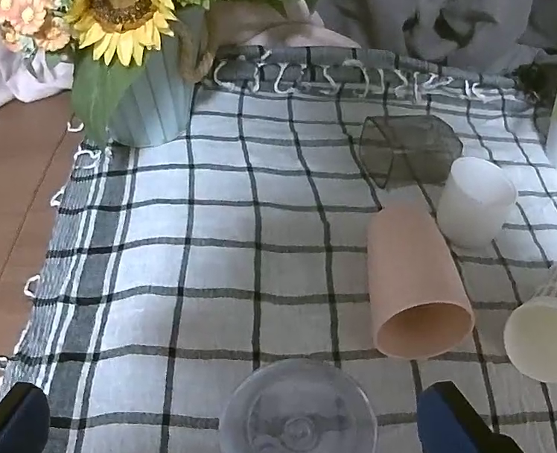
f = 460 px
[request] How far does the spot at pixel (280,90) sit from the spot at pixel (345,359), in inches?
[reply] around 14.8 in
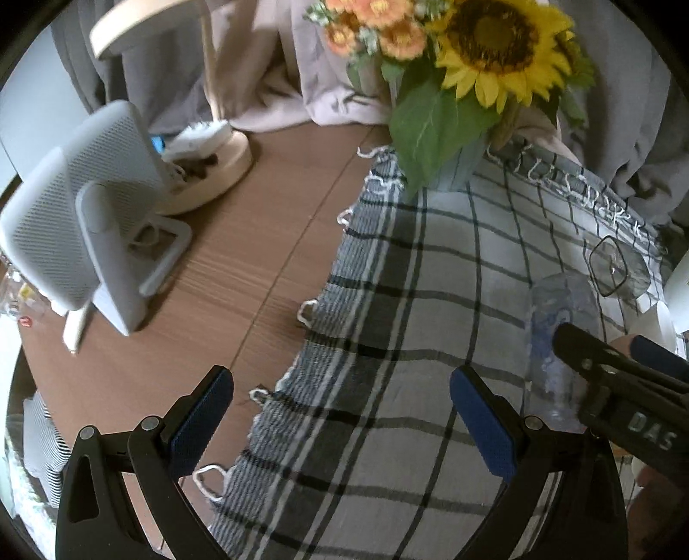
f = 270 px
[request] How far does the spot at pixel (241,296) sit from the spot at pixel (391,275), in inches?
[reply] around 5.2 in
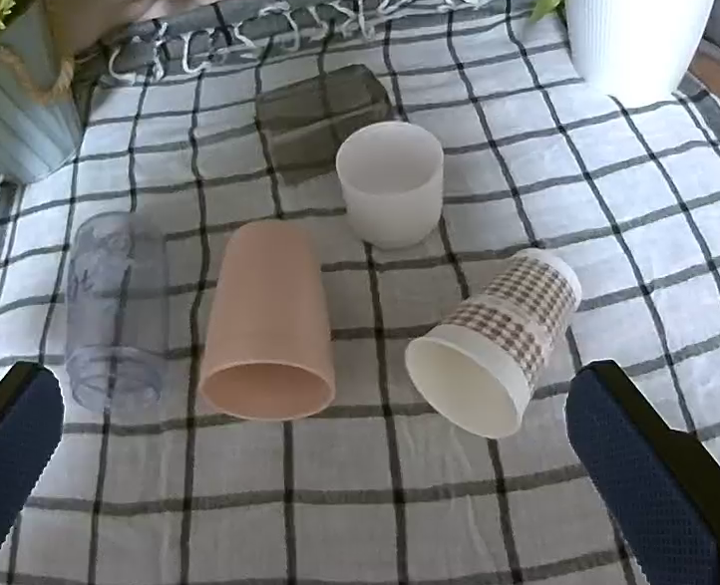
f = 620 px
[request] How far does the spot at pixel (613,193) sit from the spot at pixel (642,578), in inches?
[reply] around 10.5 in
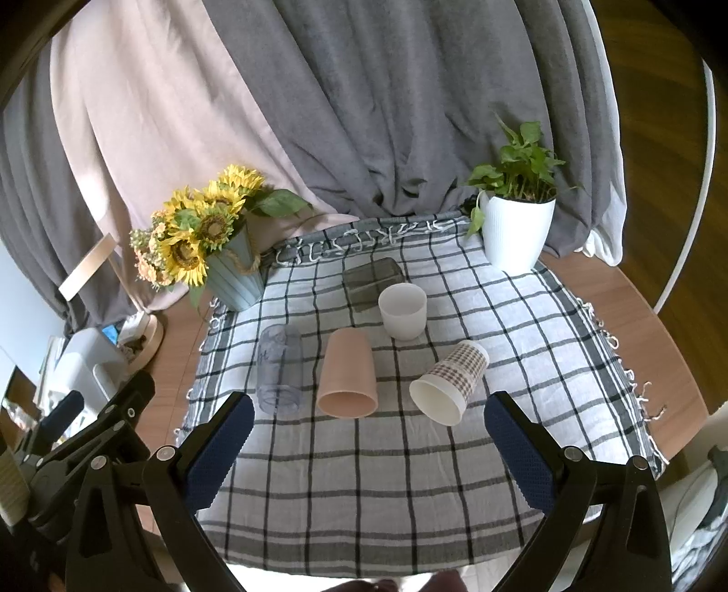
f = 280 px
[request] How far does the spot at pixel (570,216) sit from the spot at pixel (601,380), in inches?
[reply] around 13.0 in
